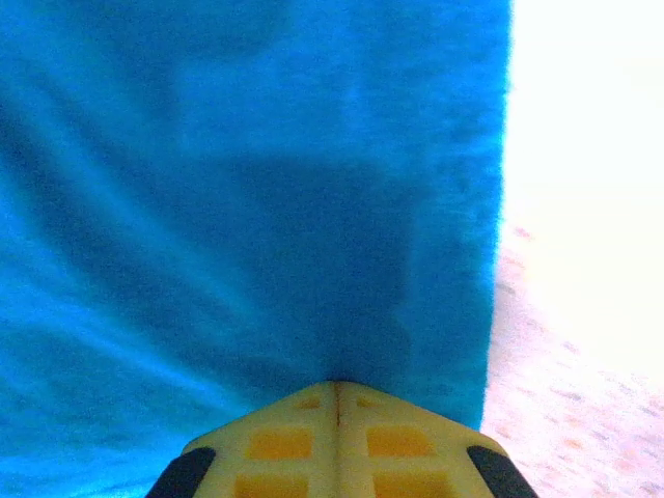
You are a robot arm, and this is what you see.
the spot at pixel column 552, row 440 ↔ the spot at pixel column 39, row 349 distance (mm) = 115
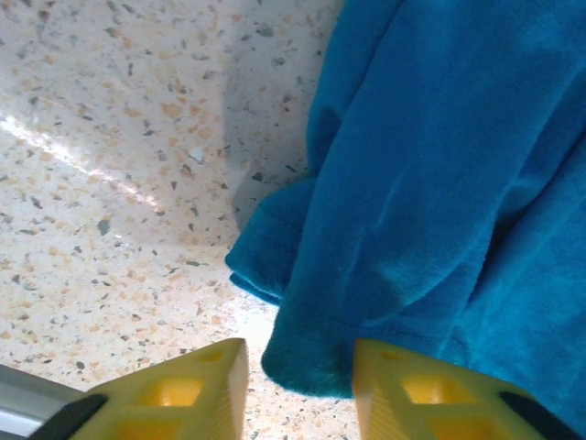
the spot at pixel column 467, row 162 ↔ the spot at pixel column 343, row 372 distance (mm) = 66
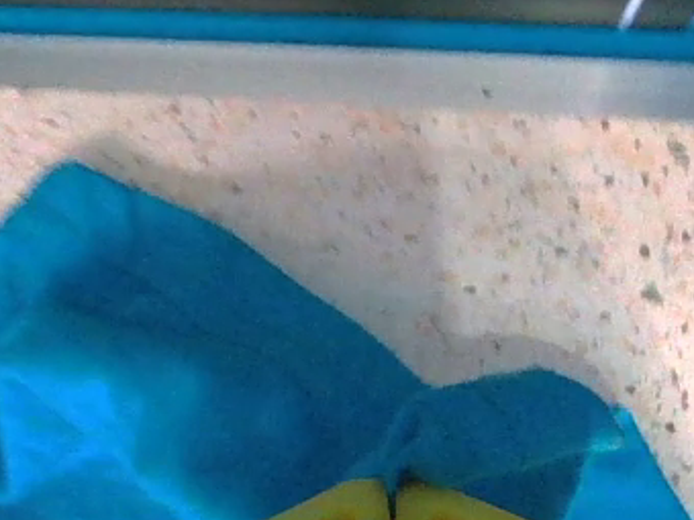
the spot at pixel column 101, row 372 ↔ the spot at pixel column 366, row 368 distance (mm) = 55
